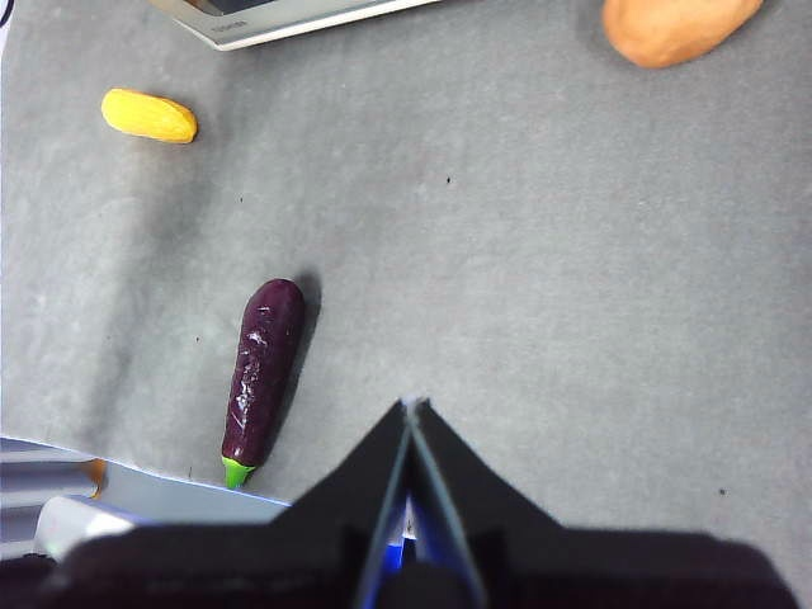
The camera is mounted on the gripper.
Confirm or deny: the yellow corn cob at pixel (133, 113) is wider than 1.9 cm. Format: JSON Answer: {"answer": true}
